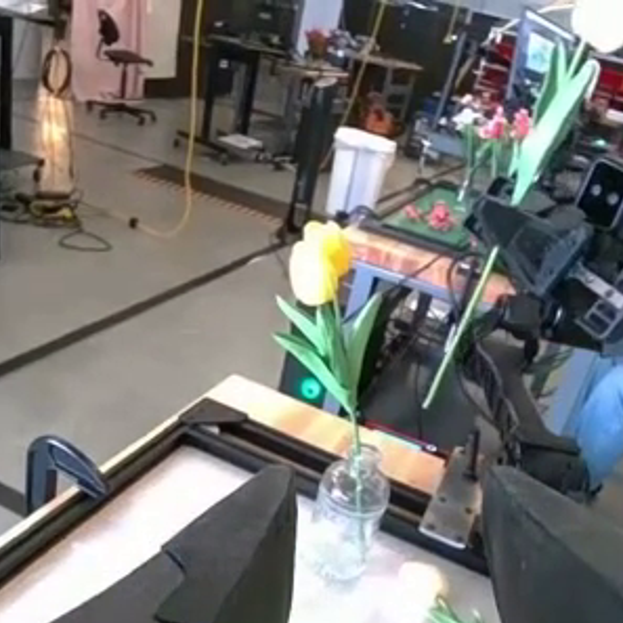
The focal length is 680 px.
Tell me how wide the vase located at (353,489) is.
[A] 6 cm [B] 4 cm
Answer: A
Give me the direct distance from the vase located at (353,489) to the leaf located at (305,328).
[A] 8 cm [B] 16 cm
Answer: B
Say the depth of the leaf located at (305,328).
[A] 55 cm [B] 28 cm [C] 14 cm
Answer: A
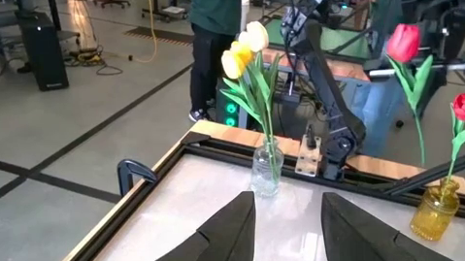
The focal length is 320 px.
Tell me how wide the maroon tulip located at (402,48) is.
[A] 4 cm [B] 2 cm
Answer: A
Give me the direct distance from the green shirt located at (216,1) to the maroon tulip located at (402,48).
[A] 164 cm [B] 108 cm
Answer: A
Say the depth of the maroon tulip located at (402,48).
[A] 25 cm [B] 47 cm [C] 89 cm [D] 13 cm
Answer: B
